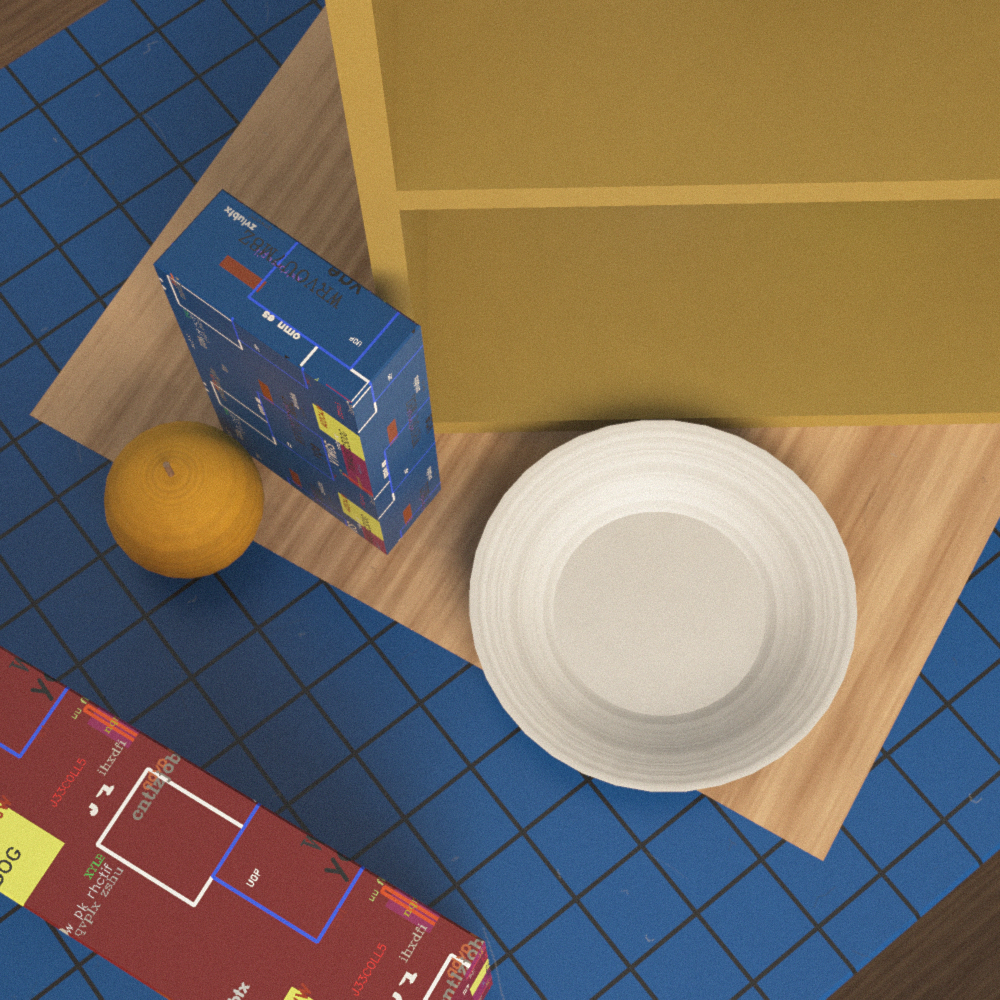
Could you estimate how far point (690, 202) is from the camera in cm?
56.5

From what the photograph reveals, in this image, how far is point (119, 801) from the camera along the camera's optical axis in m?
0.539

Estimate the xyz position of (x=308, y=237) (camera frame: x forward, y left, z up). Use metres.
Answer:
(0.780, 0.085, 0.116)

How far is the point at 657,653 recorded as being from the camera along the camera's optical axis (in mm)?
709

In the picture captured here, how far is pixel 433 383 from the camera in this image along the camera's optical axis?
741 millimetres

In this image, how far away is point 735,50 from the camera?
0.572 m

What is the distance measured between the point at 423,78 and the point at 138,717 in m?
0.289

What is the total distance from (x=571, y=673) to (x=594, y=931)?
0.101 meters

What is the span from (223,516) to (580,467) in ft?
0.484

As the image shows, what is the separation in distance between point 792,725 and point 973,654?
0.286ft

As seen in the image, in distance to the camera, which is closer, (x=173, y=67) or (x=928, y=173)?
(x=928, y=173)

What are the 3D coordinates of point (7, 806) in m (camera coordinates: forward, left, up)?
(0.539, 0.151, -0.094)

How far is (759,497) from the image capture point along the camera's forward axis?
0.720 m

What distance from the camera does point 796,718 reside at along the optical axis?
0.684 m

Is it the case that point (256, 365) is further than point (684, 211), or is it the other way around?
point (684, 211)

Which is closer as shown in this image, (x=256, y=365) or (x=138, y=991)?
(x=256, y=365)

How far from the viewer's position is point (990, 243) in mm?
761
